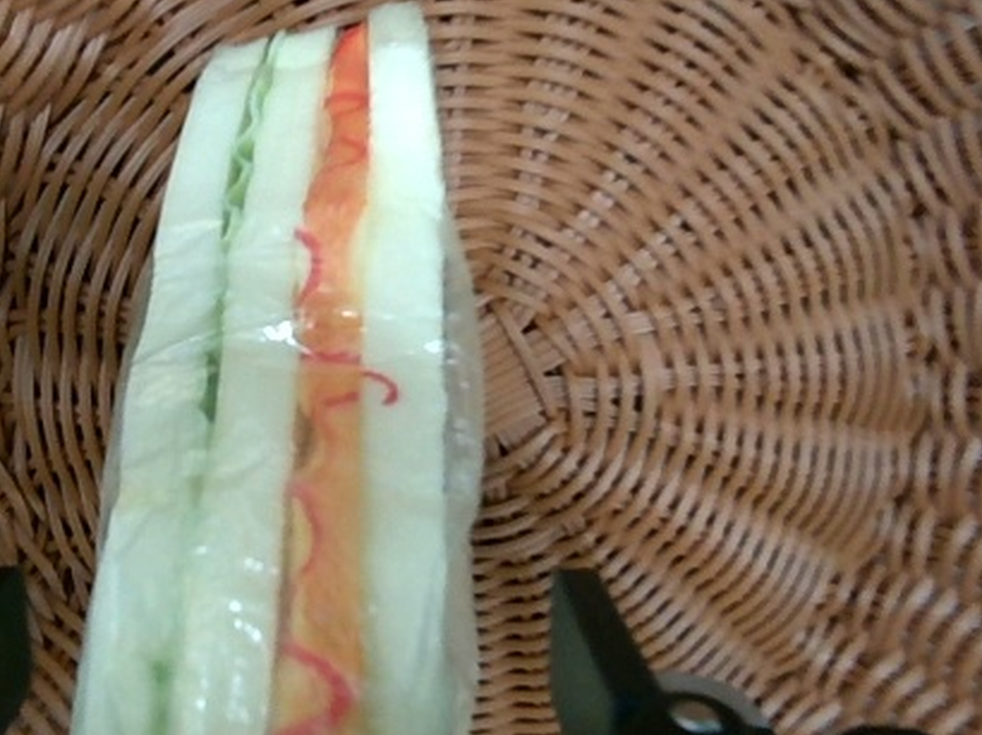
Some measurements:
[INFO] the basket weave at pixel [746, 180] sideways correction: right: 9.7 centimeters
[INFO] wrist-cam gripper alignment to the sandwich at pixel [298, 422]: right: 0.2 centimeters, then up: 3.8 centimeters
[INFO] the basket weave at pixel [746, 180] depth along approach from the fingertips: 5.4 centimeters
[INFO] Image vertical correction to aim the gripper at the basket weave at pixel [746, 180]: up
